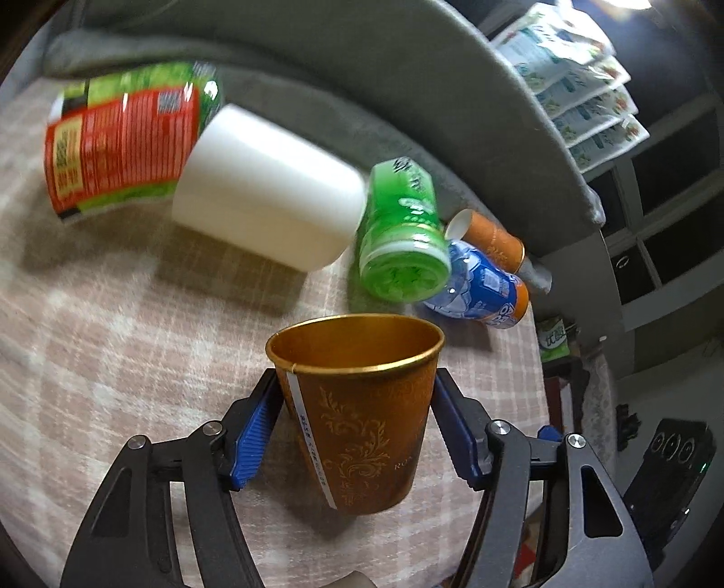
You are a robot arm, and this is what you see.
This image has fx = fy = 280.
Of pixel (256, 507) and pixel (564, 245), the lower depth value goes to pixel (256, 507).
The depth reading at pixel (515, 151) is 0.26m.
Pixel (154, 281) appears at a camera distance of 0.12m.
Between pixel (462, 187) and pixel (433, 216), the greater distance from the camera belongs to pixel (462, 187).
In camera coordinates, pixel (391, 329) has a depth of 0.13m.
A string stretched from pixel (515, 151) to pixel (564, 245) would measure 0.23m.
